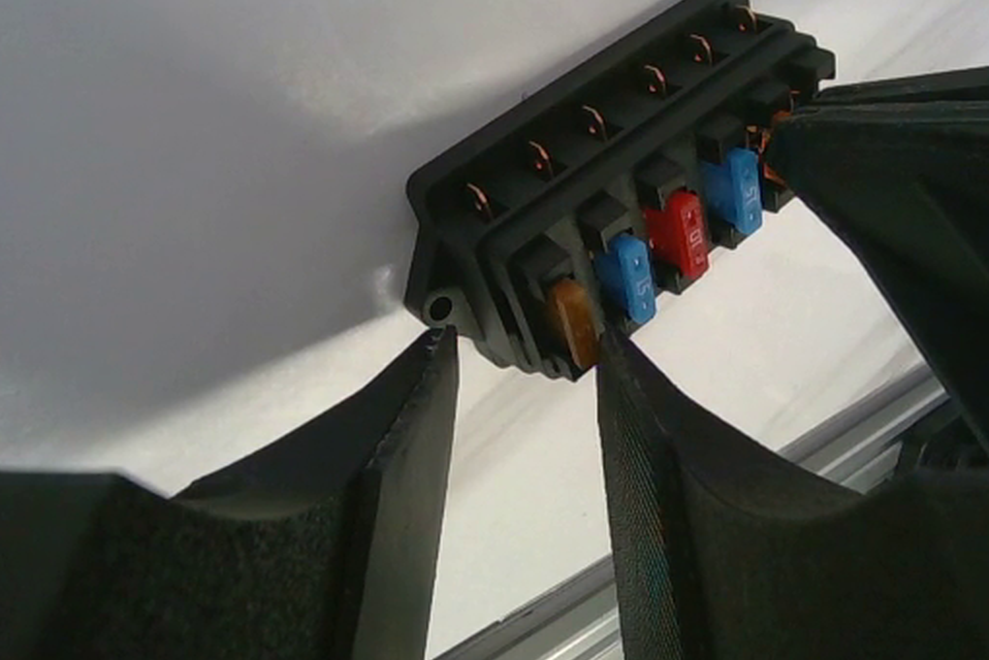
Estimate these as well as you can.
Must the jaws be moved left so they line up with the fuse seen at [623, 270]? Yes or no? no
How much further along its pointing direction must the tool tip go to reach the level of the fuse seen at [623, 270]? 8 millimetres in the pointing direction.
